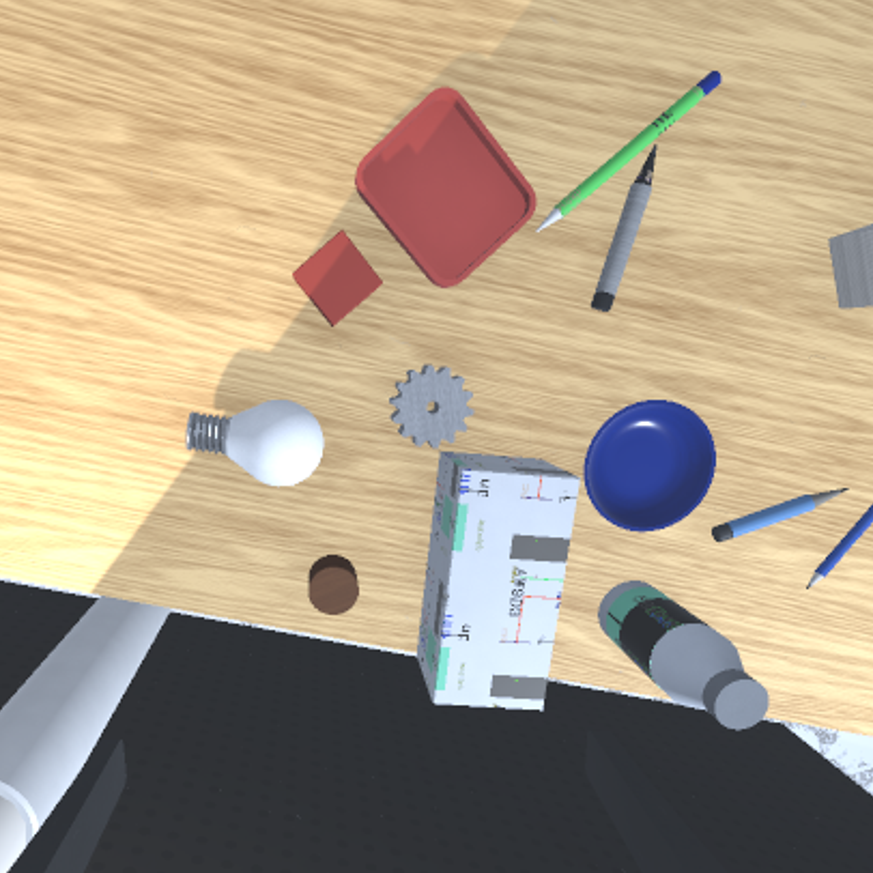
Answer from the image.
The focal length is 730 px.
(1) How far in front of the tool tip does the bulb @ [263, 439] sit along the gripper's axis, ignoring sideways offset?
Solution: 30.7 cm
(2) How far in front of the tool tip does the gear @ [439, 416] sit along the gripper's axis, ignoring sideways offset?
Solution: 34.2 cm
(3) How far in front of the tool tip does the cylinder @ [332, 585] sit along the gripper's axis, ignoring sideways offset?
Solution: 33.0 cm
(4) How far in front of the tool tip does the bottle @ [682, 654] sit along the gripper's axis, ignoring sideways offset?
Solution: 25.9 cm
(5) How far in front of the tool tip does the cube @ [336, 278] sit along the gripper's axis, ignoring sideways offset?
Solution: 32.3 cm
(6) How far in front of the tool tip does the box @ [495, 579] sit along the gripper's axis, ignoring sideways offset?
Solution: 28.6 cm
